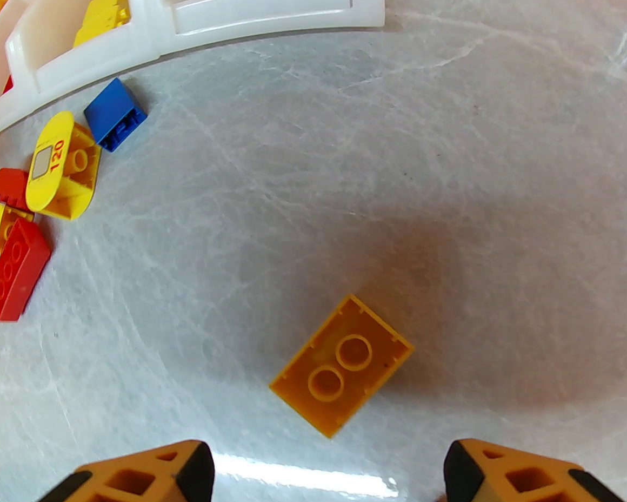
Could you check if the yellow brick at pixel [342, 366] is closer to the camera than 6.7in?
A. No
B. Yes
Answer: B.
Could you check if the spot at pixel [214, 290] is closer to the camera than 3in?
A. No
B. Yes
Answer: A.
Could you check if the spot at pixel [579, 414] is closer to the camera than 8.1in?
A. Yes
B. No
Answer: A.
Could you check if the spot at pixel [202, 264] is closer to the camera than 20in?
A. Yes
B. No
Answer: A.
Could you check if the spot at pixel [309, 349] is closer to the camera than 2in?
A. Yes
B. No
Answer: B.
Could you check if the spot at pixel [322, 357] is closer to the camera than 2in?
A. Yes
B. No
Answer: B.
